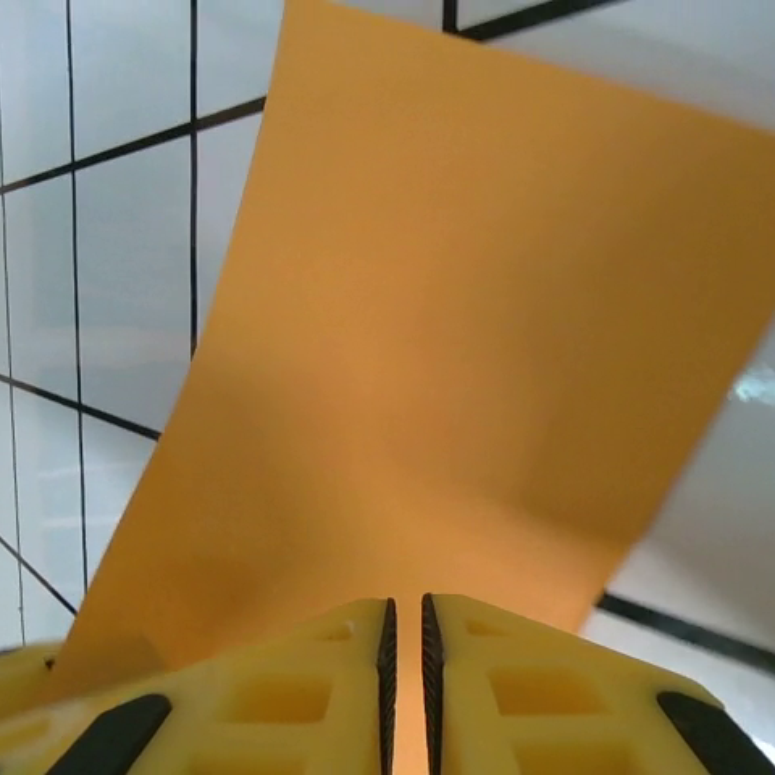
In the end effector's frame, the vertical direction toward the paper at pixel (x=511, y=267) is up.
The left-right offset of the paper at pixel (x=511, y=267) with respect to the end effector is 0.019m right.
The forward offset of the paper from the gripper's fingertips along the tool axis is 0.047m.
